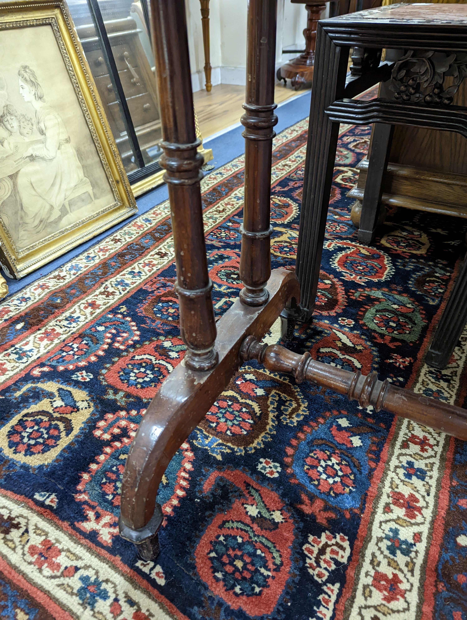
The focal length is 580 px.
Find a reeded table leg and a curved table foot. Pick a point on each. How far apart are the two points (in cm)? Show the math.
Reeded table leg: at (319, 164), depth ~ 88.1 cm
Curved table foot: at (188, 413), depth ~ 73.1 cm
Difference across the image ~ 39.7 cm
Depth difference = 88.1 - 73.1 = 15.0 cm
Straight-line distance = sqrt(difference across the image**2 + depth difference**2) = sqrt(39.7**2 + 15.0**2) = 42.4 cm
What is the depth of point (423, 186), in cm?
117.6
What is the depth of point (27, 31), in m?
1.136
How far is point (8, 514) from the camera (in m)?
0.769
